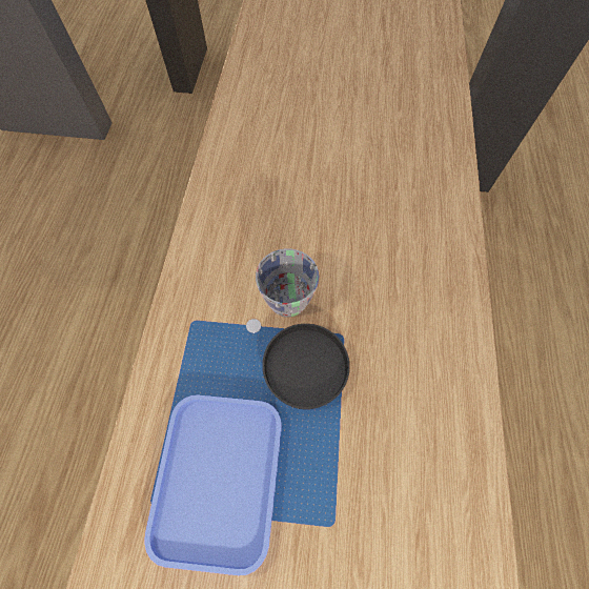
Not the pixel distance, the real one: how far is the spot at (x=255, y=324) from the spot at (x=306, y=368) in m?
~0.115 metres
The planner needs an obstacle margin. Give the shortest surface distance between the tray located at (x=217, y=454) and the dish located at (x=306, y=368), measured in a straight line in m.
~0.013 metres
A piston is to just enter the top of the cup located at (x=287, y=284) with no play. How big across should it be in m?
~0.093 metres
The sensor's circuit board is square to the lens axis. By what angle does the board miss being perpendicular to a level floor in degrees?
~64°
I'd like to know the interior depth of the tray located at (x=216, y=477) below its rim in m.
~0.015 metres
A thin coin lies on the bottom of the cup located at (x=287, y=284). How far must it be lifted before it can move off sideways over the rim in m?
~0.084 metres
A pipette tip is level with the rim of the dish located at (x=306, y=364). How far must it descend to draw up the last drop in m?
~0.017 metres
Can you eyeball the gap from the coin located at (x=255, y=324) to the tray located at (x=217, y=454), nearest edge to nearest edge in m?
~0.113 metres
